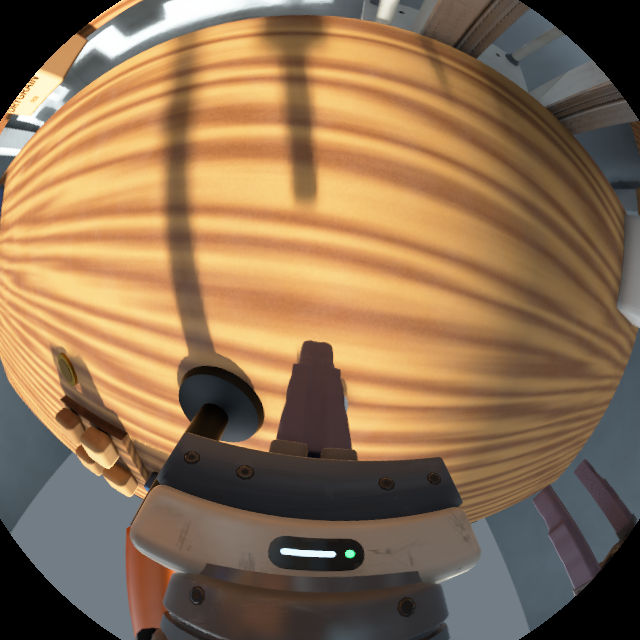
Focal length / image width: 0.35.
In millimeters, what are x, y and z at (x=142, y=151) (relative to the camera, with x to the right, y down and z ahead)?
(-213, -202, 157)

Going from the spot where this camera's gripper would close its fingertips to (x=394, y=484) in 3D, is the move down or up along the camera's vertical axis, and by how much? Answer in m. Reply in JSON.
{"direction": "down", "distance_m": 0.020}

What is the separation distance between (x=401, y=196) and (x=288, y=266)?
127mm

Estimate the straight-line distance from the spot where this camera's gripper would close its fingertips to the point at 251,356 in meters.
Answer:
0.098

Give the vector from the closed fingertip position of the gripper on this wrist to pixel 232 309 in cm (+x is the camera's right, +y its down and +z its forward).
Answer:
(-8.5, -3.4, 5.1)

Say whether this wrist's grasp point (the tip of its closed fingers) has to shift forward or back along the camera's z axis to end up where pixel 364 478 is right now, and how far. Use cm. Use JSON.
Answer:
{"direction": "back", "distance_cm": 11.7}

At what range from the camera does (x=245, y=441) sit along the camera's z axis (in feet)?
0.899

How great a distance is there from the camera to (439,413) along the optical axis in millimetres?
259

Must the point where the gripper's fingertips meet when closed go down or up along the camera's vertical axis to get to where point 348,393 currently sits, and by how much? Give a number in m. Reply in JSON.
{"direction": "down", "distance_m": 0.060}

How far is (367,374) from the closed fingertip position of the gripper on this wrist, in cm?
9.7

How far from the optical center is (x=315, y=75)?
5.46 inches

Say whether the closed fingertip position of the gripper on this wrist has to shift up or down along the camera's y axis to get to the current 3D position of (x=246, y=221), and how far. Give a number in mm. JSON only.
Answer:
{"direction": "up", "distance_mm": 116}

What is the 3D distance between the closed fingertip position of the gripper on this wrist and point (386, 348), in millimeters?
96

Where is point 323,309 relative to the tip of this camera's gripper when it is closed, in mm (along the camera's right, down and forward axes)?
(6, -33, 50)

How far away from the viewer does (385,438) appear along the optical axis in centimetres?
27.0

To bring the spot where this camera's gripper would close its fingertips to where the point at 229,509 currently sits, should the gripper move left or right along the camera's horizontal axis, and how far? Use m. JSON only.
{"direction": "left", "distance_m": 0.017}

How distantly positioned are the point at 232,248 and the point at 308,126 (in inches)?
5.61

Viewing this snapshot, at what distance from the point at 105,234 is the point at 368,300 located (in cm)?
34.1

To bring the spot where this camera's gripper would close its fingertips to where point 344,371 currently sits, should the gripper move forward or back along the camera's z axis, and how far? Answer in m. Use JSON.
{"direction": "forward", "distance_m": 0.071}

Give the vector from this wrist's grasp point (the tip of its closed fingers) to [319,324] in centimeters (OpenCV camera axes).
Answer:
(0.2, -1.9, 5.5)
